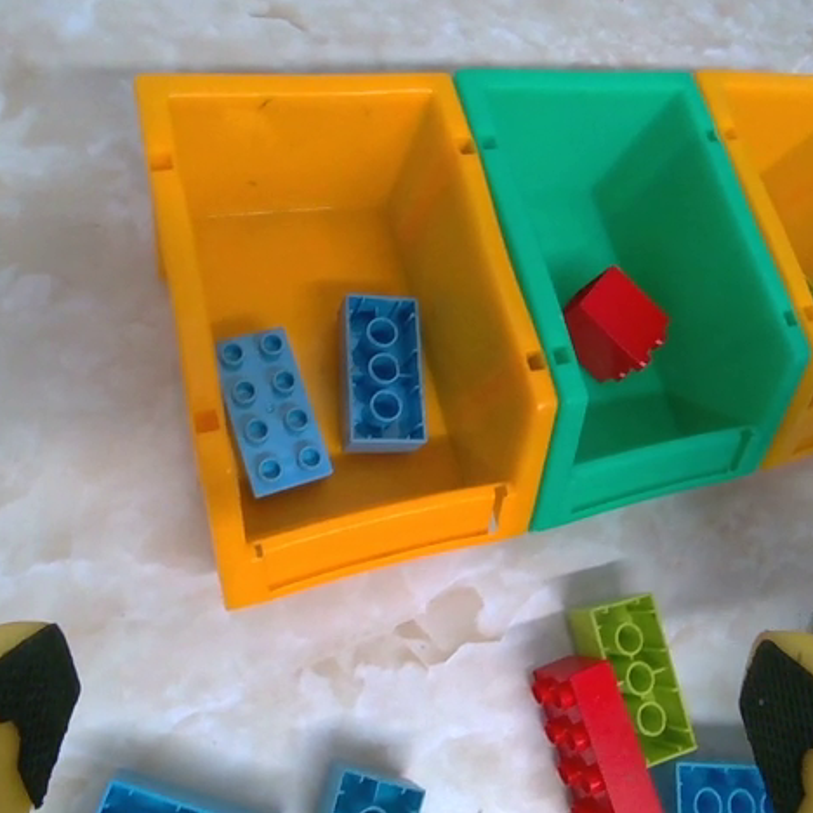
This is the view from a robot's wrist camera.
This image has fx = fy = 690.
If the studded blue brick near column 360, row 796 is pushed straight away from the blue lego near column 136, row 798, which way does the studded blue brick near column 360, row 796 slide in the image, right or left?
right
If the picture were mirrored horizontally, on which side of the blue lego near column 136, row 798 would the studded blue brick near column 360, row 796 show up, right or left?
left
